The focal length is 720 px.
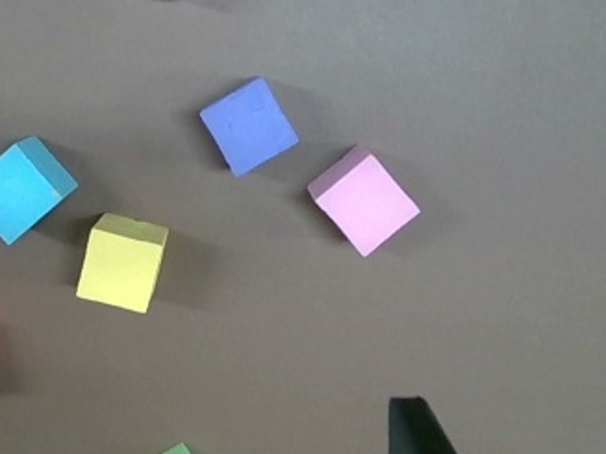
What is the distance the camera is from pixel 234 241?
0.642 m

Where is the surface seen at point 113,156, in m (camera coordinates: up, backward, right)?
(0.061, -0.614, -0.166)

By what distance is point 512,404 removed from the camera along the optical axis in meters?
0.701

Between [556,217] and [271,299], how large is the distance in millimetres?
263

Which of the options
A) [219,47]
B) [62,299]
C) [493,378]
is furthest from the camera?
[493,378]

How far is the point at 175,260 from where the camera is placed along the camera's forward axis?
0.641 metres

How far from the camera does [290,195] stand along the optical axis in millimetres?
637

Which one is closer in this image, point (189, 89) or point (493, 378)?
point (189, 89)

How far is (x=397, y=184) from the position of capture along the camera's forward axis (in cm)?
64.2

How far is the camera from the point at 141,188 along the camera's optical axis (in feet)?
2.043

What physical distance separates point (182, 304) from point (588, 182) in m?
0.375

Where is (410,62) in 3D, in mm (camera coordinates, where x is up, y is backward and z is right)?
(142, -618, 92)

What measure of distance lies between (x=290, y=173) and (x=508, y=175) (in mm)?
192

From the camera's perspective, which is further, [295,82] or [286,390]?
[286,390]

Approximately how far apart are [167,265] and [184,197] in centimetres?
6.4

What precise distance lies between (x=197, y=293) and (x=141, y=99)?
18.1 cm

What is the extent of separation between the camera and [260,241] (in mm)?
644

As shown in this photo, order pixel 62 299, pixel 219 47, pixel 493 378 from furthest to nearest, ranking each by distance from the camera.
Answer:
pixel 493 378
pixel 62 299
pixel 219 47

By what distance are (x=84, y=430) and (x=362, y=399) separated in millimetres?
258

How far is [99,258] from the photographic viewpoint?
0.570 metres

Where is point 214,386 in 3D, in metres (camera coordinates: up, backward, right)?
(-0.145, -0.671, -0.083)

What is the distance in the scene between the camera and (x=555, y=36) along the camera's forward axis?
0.624 metres

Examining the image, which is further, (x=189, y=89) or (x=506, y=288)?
(x=506, y=288)
